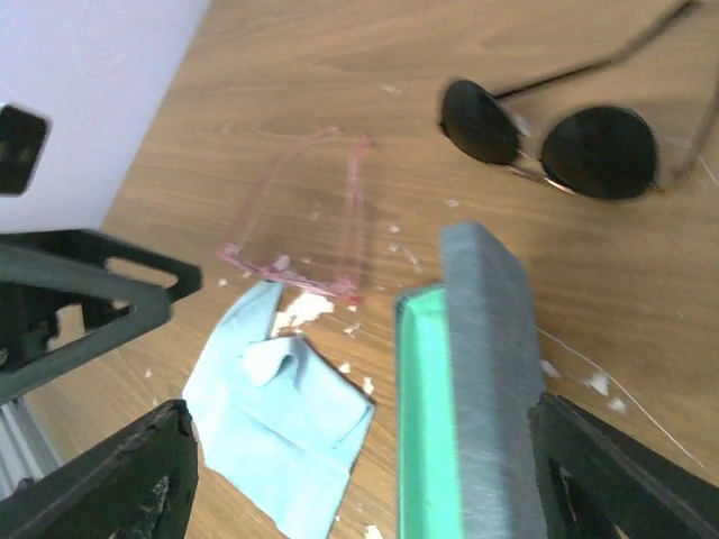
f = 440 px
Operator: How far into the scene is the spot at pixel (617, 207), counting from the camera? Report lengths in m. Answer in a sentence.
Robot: The z-distance from the camera to the spot at pixel (617, 207) is 0.229 m.
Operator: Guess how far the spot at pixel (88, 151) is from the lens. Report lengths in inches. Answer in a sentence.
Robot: The spot at pixel (88, 151) appears at a camera distance of 25.3 in.
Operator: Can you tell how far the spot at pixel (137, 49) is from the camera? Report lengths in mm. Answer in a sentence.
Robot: The distance between the lens and the spot at pixel (137, 49) is 666 mm.
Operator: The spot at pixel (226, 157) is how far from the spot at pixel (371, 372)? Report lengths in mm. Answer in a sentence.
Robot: The direct distance between the spot at pixel (371, 372) and the spot at pixel (226, 157) works out to 324 mm.
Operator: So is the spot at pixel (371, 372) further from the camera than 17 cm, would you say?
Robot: Yes.
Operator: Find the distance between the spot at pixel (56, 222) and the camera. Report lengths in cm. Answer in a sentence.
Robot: From the viewpoint of this photo, the spot at pixel (56, 222) is 63.2 cm away.
